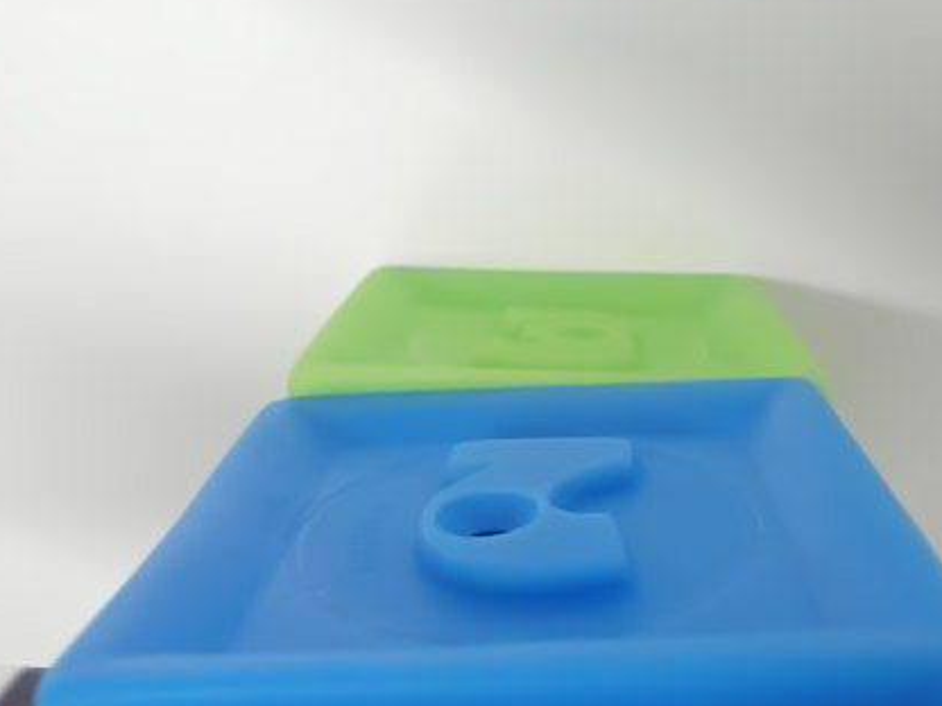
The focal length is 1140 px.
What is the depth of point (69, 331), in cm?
16.7
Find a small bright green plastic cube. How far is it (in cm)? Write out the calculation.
Location: (415, 326)
Edges: (319, 333), (785, 324)
Apparent size = √((785 - 319)² + (333 - 324)²) = 466 px
Actual size ≈ 6.0 cm
Distance from the camera = focal length · actual size / apparent size = 1140 · 6.0 / 466 = 14.7 cm
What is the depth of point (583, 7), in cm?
15.4
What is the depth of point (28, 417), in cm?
17.1
